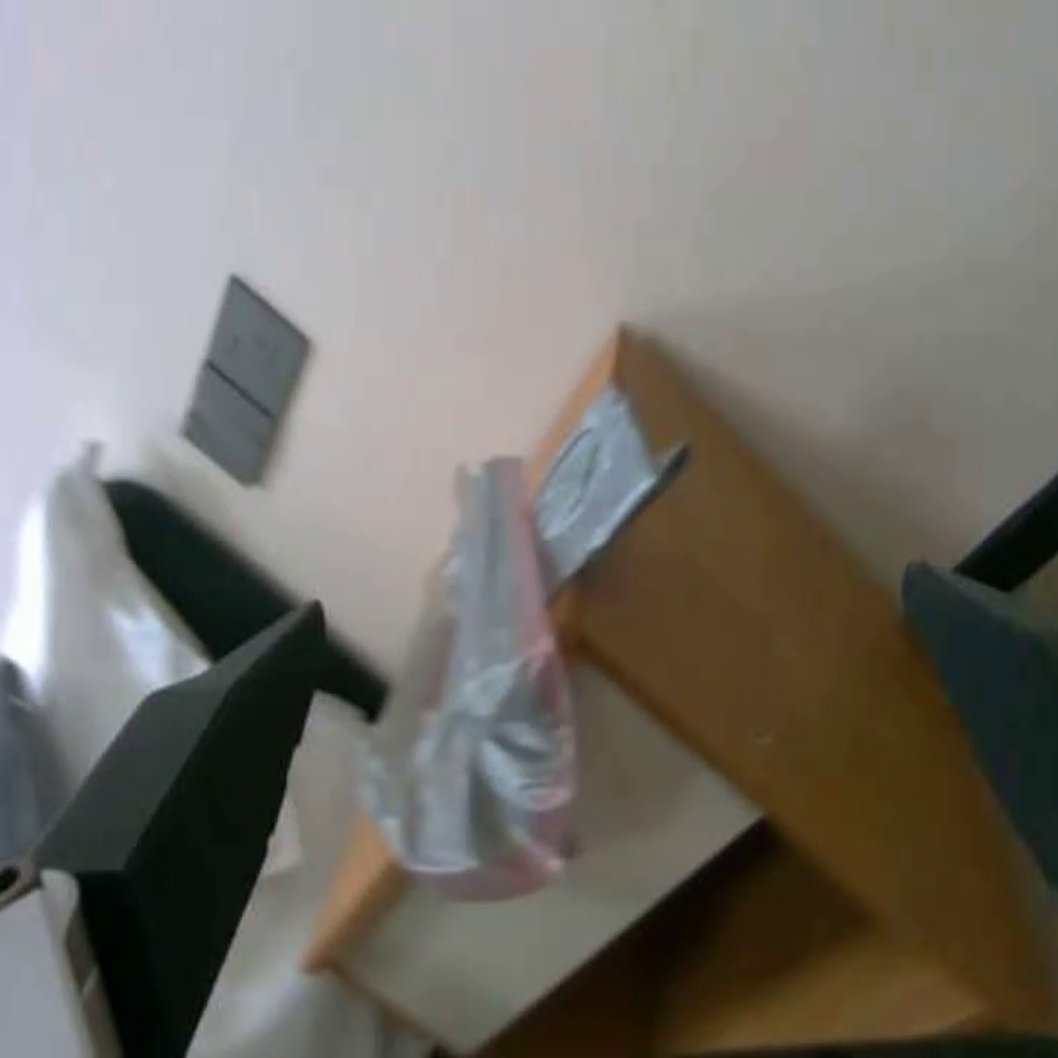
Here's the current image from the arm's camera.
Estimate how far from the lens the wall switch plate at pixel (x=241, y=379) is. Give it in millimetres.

755 mm

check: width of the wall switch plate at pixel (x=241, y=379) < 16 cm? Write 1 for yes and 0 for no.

1

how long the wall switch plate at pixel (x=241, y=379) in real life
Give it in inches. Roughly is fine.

7 in

